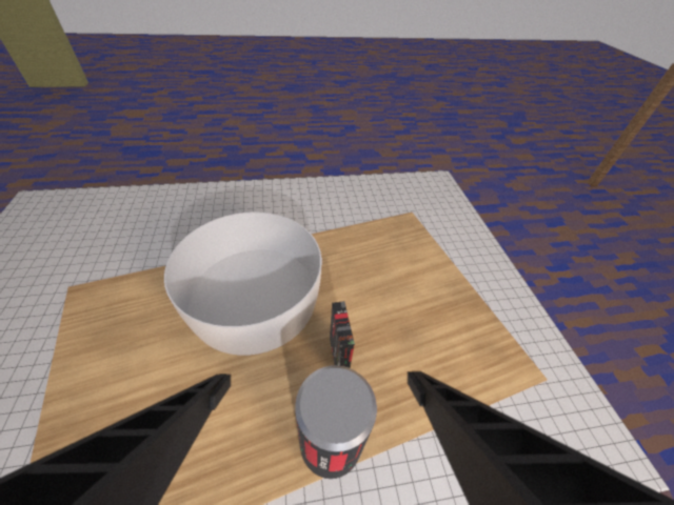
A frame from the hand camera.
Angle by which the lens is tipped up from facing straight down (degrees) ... 43
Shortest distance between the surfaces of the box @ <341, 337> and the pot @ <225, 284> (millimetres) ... 30
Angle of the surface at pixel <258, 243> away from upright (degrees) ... 8
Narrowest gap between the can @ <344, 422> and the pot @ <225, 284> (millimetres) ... 89
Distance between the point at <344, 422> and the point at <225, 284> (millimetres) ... 294
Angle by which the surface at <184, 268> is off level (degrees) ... 85
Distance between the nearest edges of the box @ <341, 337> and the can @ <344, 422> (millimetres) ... 37
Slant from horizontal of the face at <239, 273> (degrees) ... 0
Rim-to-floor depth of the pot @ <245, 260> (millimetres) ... 73
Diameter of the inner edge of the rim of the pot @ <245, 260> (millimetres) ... 190
